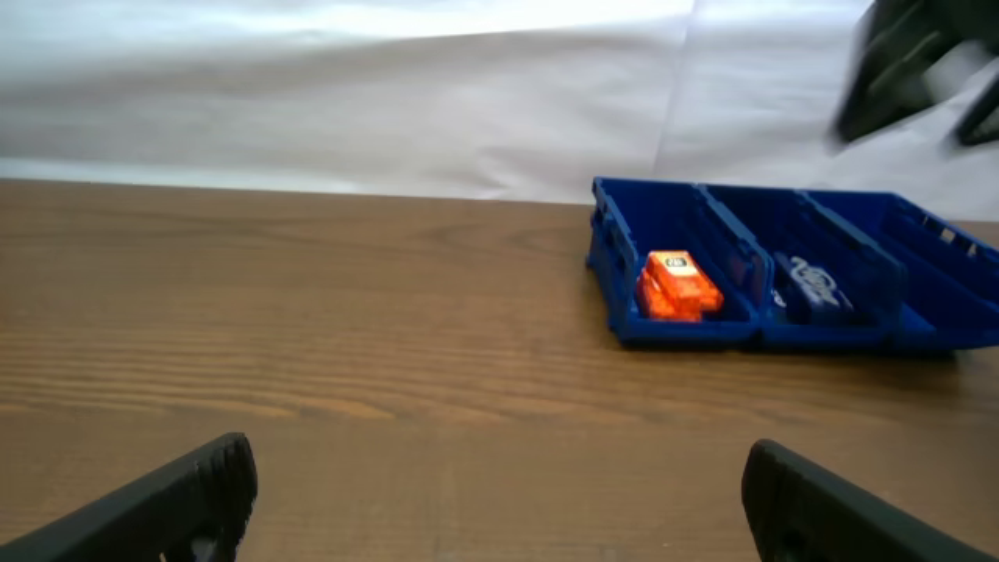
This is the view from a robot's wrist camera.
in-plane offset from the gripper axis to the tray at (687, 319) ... 13 centimeters right; 12 centimeters down
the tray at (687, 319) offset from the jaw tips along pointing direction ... 27 centimeters
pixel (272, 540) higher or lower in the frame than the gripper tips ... lower
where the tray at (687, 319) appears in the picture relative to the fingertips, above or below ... above
